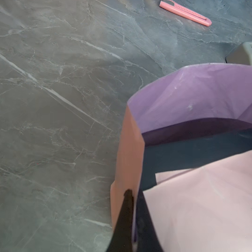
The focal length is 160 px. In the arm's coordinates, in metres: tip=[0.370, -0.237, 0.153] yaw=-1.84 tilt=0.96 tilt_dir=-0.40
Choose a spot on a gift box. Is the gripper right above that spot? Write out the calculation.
Gift box: pixel (195, 156)
Where the gripper would land: (113, 198)
Error right in the image ≈ 0.049 m
Error up in the image ≈ 0.026 m
Image right, in the arm's axes = (cos(yaw), sin(yaw)) = (cos(-1.84), sin(-1.84)) = (-0.266, -0.964)
Image up, in the arm's axes = (-sin(yaw), cos(yaw)) = (0.964, -0.266)
Move = error right × image right + error up × image up = 0.049 × (-0.266, -0.964) + 0.026 × (0.964, -0.266) = (0.012, -0.054) m
Target = tip + move = (0.370, -0.237) + (0.012, -0.054) = (0.382, -0.291) m
Distance to move = √(0.012² + (-0.054)²) = 0.055 m
Lined up (within 0.02 m)? 0.055 ≥ 0.02, so no
